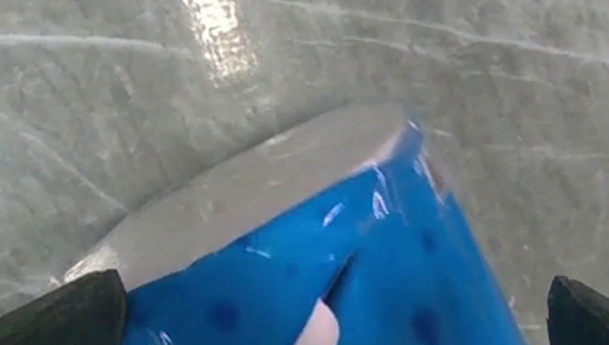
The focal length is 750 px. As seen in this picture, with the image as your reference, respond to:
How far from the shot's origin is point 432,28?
0.854 ft

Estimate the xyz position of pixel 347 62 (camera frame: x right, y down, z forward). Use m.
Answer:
(0.015, -0.037, 0.256)

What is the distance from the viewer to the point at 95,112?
0.797ft

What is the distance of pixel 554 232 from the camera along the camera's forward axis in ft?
0.928

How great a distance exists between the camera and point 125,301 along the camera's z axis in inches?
6.03

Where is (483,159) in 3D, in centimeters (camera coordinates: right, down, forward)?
(6.7, -0.5, 27.2)

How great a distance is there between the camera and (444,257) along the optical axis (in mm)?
169

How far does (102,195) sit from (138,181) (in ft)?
0.040

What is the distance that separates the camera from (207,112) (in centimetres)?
25.0

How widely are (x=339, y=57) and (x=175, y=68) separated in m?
0.055

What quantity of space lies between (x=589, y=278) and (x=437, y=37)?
11.6cm

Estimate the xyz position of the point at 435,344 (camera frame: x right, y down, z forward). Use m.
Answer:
(0.030, 0.038, 0.164)

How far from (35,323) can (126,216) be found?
5.29 inches

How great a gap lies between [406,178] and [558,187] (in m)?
0.136

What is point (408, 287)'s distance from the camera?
0.529ft

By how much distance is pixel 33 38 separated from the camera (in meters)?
0.236

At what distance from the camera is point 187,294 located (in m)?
0.153
